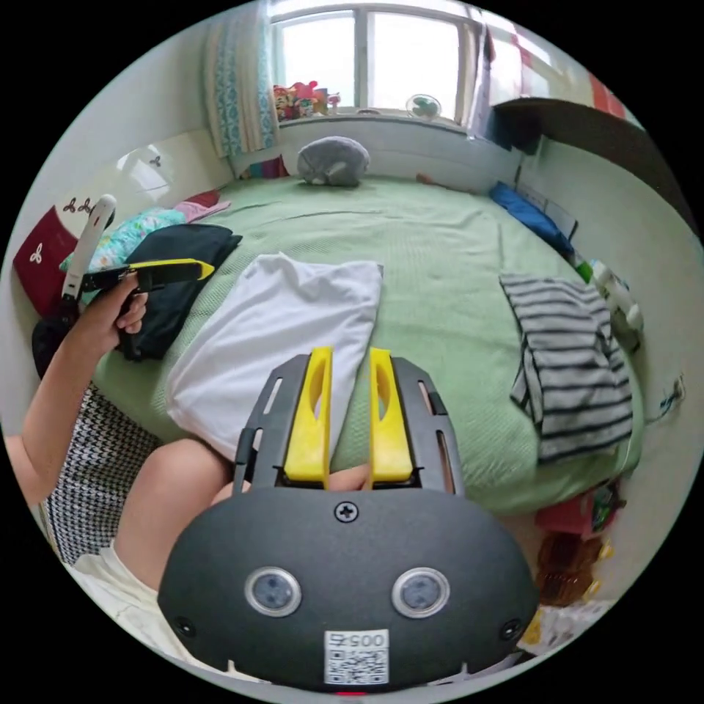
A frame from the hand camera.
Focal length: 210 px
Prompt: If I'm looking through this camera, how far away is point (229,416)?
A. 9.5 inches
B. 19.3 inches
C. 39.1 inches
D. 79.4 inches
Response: A

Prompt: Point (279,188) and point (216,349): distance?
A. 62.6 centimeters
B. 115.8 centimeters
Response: B

